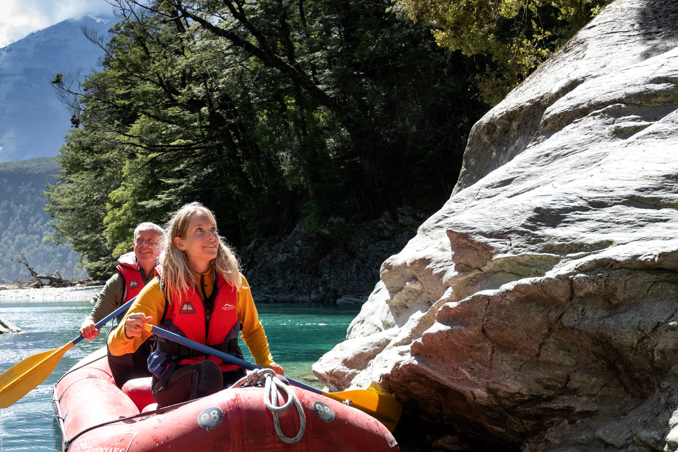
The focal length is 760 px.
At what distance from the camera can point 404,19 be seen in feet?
77.9

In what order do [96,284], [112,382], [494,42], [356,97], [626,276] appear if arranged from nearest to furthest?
[626,276], [112,382], [494,42], [356,97], [96,284]

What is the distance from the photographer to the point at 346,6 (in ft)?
86.4

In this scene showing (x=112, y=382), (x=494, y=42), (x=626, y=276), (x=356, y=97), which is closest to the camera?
(x=626, y=276)

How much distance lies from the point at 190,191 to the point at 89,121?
6.94 meters

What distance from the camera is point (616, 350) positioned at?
4183 millimetres

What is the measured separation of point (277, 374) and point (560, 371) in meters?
1.62

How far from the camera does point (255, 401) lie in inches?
138

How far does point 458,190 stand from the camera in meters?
7.56

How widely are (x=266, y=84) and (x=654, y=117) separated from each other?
22.3 m

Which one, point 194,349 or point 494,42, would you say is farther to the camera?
point 494,42

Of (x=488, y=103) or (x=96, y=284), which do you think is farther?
(x=96, y=284)

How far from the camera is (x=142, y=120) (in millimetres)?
32905

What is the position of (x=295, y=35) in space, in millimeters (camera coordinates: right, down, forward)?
(-1548, -6307, 26498)

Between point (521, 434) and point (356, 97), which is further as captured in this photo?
point (356, 97)

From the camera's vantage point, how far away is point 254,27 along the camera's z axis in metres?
25.1

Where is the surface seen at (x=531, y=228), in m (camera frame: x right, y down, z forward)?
(1.09, 0.03, 4.60)

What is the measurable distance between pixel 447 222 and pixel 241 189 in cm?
2739

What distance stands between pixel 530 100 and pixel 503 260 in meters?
2.83

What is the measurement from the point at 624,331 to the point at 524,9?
13.4m

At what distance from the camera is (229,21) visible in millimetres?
26699

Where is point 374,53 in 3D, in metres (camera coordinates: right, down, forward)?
(1.00, -5.28, 24.84)

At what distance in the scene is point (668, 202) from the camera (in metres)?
4.31
